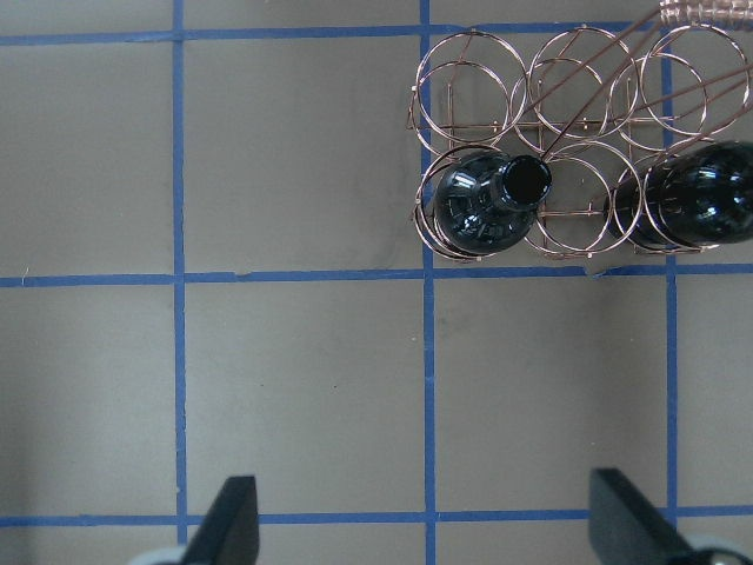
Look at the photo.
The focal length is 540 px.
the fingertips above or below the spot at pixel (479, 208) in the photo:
Below.
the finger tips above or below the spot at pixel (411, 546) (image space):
Above.
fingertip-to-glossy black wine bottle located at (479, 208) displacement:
5.2 cm to the right / 8.8 cm up / 19.8 cm forward.
